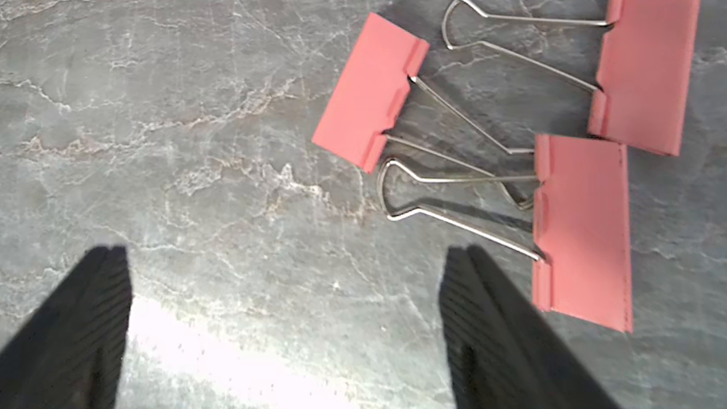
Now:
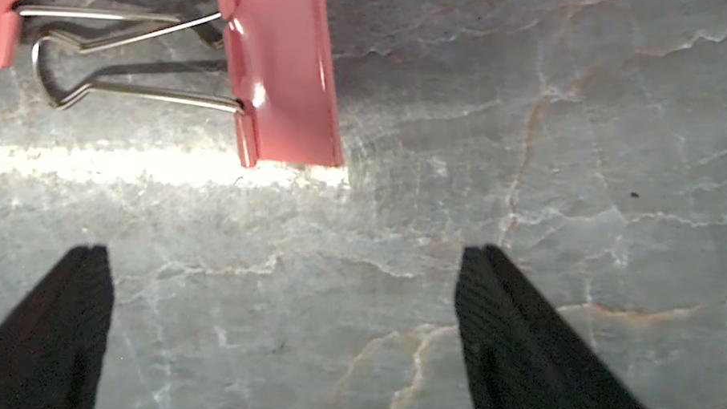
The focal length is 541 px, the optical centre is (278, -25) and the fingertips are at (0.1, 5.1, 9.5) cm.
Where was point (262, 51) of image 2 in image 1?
[567, 216]
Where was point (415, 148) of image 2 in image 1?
[695, 359]
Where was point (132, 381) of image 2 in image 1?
out of view
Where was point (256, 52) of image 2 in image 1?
[561, 215]
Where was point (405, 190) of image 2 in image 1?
[682, 400]
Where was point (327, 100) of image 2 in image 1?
[622, 274]
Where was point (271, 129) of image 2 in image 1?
[567, 284]
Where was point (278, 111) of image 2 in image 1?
[576, 270]
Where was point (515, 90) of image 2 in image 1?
out of view
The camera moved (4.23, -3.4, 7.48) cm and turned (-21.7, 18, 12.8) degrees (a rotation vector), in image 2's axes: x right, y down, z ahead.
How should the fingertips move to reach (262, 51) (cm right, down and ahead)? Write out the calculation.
Match in image 1: (567, 216)
Lens distortion: small
Without the rotation = (567, 216) rotated by (21.7, -18, -12.8) degrees = (379, -56)
Shift in x = 379 − 262 = 117 px
Pixels from centre = 379 − 278 = 101 px
Depth = (focal length × move right − pixels from centre × move ahead) / shift = (541 × 4.23 − 101 × 7.48) / 117 = (2288.43 − 755.48) / 117 = 1532.95 / 117 = 13.1 cm
Right of the camera ≈ -0.4 cm
Down from the camera ≈ 1.7 cm
From the fingertips = (right, down, depth) − fingertips = (-0.4, 1.7, 13.1) − (0.1, 5.1, 9.5) = (-0.5, -3.4, 3.6) cm
Would closing now pinch that exact spot? no
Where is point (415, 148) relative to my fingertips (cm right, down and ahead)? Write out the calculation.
Match in image 1: (695, 359)
Lens distortion: small, but non-square pixels can throw off triangulation
Depth by eye ≈ 14.9 cm
Right of the camera ≈ 3.8 cm
Down from the camera ≈ 4.5 cm
From the fingertips = (right, down, depth) − fingertips = (3.8, 4.5, 14.9) − (0.1, 5.1, 9.5) = (3.7, -0.6, 5.4) cm
Would closing now pinch that exact spot? no
